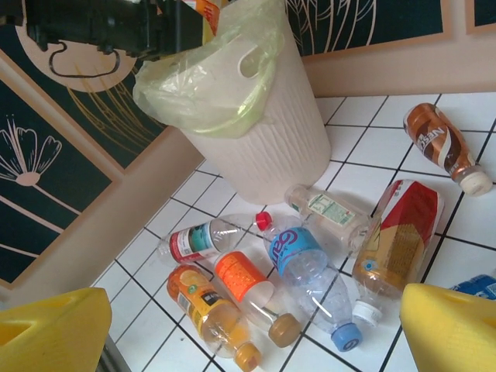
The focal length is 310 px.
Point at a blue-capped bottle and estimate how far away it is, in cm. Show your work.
Location: (302, 263)
Endpoints: (294, 298), (335, 268)
Size in the image = sqrt((335 - 294)**2 + (298 - 268)**2) = 51 px
Actual size ~ 6.6 cm
Distance = focal length * actual size / size in the image = 310 * 6.6 / 51 = 40.1 cm
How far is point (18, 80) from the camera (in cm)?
61.6
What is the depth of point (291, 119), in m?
0.48
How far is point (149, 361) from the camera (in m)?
0.49
